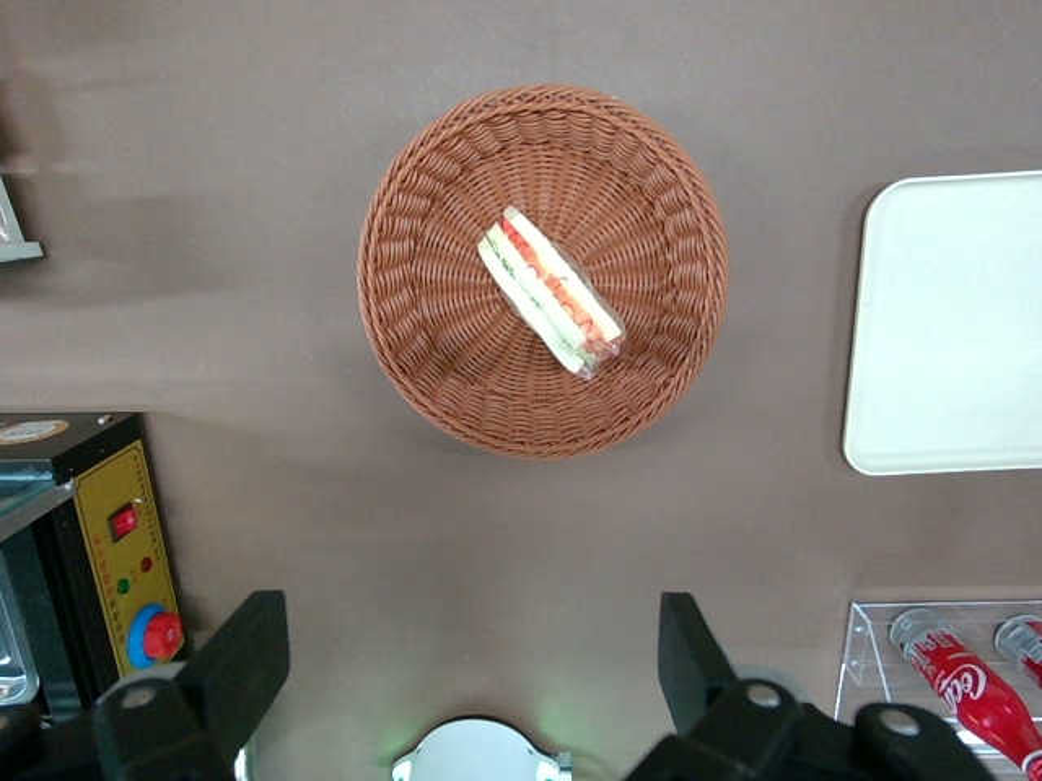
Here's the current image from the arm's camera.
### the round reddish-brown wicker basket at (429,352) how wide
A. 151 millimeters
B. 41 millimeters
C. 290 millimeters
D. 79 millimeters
C

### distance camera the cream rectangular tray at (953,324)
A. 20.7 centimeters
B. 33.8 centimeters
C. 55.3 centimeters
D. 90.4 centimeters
C

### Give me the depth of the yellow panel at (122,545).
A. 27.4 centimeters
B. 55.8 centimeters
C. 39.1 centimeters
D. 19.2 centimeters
B

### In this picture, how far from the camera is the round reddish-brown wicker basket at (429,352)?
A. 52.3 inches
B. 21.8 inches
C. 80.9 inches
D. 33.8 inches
B

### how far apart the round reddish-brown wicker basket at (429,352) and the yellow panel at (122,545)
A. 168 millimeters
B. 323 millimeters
B

